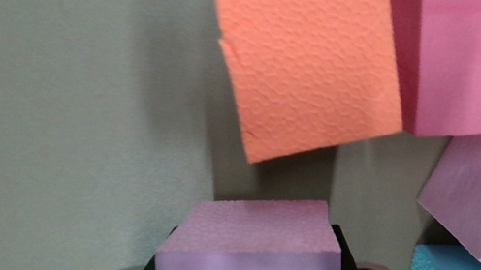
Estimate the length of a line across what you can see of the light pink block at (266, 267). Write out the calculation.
Physical span ≈ 5.7 cm
Edges: (156, 267), (339, 267)
Span in pixels = 339 - 156 = 183 px
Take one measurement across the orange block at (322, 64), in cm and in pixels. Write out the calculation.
Physical span ≈ 5.7 cm
Edges: (231, 80), (394, 52)
Span in pixels = √((394 - 231)² + (80 - 52)²) = 165 px
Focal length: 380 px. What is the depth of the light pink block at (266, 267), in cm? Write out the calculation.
Depth = focal length × physical span / span in pixels = 380 × 5.7 / 183 = 11.8 cm
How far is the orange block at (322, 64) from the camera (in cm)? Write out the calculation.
Depth = focal length × physical span / span in pixels = 380 × 5.7 / 165 = 13.1 cm
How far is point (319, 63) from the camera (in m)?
0.127
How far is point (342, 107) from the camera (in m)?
0.132
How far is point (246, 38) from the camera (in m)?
0.123
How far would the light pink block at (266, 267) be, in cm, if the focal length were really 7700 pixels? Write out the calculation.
Depth = focal length × physical span / span in pixels = 7700 × 5.7 / 183 = 239.8 cm
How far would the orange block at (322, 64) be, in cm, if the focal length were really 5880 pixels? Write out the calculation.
Depth = focal length × physical span / span in pixels = 5880 × 5.7 / 165 = 203.1 cm
